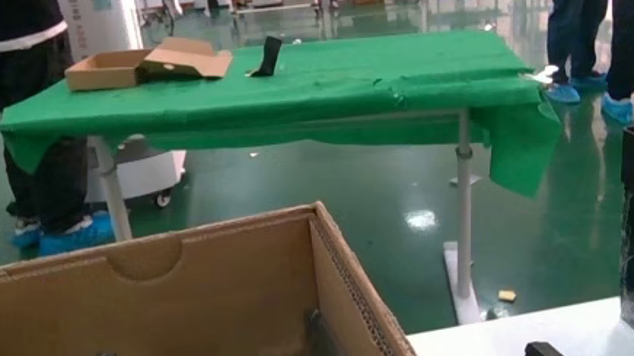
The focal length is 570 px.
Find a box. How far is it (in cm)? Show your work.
Location: (178, 57)
Edge pixels: (67, 70), (231, 55)
Size in pixels = √((231 - 67)² + (70 - 55)²) = 165 px
True size ≈ 43.4 cm
Depth = focal length · true size / size in pixels = 570 · 43.4 / 165 = 149.9 cm
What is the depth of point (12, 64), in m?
1.703
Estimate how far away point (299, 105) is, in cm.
116.8
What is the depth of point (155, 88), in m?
1.395
